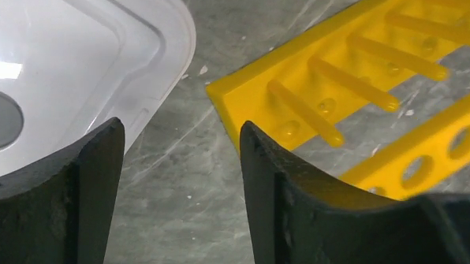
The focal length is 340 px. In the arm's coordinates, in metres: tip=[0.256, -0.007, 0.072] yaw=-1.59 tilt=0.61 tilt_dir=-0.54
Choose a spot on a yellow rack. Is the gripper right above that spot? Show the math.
Yellow rack: pixel (337, 68)
Going straight down, the gripper lands at: (154, 80)
Offset right in the image ≈ 0.107 m
Offset up in the image ≈ 0.005 m
Image right, in the arm's axes = (cos(yaw), sin(yaw)) = (cos(-1.59), sin(-1.59)) = (-0.019, -1.000)
Image up, in the arm's axes = (-sin(yaw), cos(yaw)) = (1.000, -0.019)
Move = offset right × image right + offset up × image up = 0.107 × (-0.019, -1.000) + 0.005 × (1.000, -0.019) = (0.003, -0.107) m
Target = tip + move = (0.256, -0.007) + (0.003, -0.107) = (0.259, -0.114) m
Distance to move = √(0.003² + (-0.107)²) = 0.107 m
Lined up (within 0.02 m)? 0.107 ≥ 0.02, so no
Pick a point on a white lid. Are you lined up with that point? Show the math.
White lid: pixel (11, 1)
Going straight down, the gripper lands at: (154, 80)
Offset right in the image ≈ -0.067 m
Offset up in the image ≈ 0.049 m
Image right, in the arm's axes = (cos(yaw), sin(yaw)) = (cos(-1.59), sin(-1.59)) = (-0.019, -1.000)
Image up, in the arm's axes = (-sin(yaw), cos(yaw)) = (1.000, -0.019)
Move = offset right × image right + offset up × image up = -0.067 × (-0.019, -1.000) + 0.049 × (1.000, -0.019) = (0.050, 0.066) m
Target = tip + move = (0.256, -0.007) + (0.050, 0.066) = (0.306, 0.059) m
Distance to move = √(0.050² + 0.066²) = 0.083 m
Lined up (within 0.02 m)? 0.083 ≥ 0.02, so no
